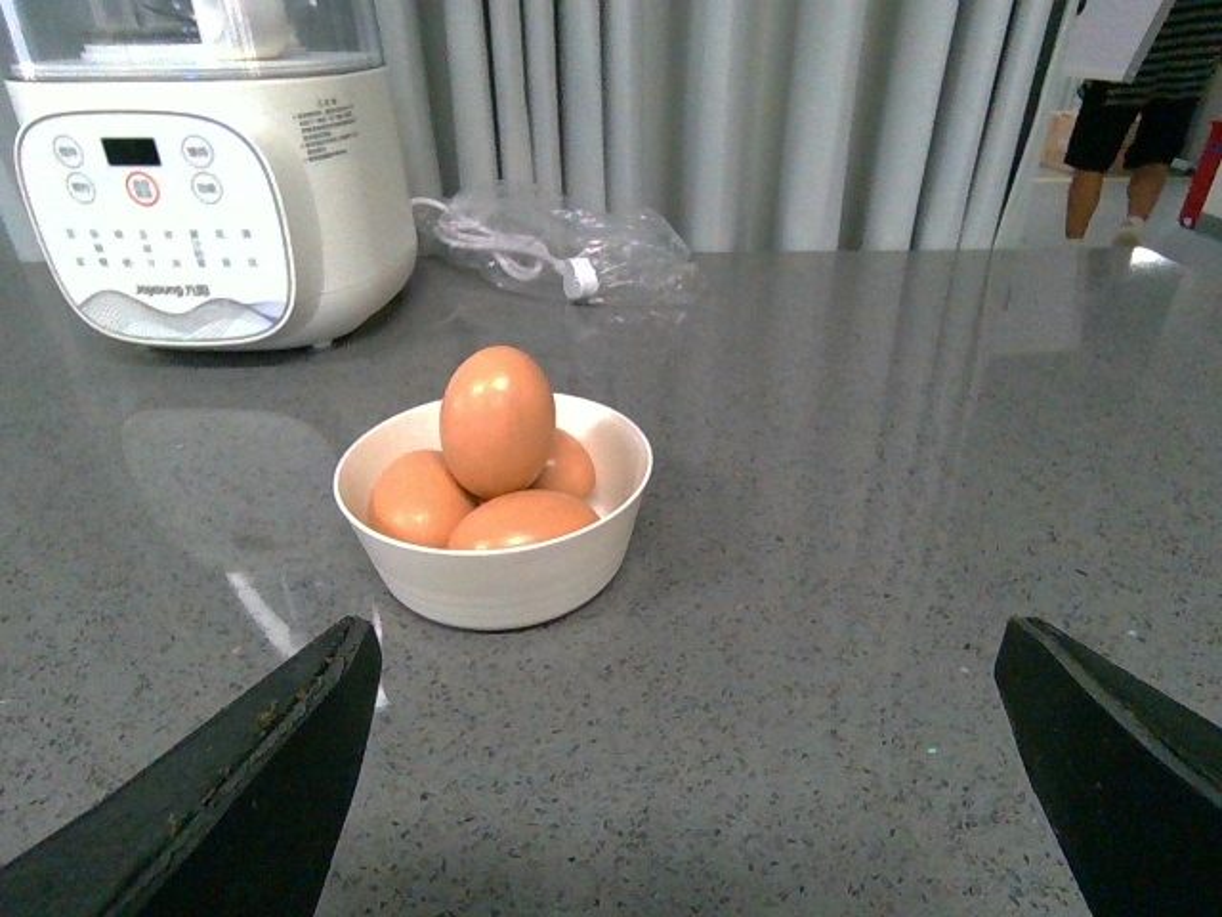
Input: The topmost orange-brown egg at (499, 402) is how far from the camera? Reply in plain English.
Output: Estimated at 263 millimetres.
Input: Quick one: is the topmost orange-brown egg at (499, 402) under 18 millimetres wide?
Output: no
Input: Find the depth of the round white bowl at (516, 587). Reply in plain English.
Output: Looks like 250 millimetres.
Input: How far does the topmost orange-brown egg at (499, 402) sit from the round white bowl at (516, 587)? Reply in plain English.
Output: Around 64 millimetres.
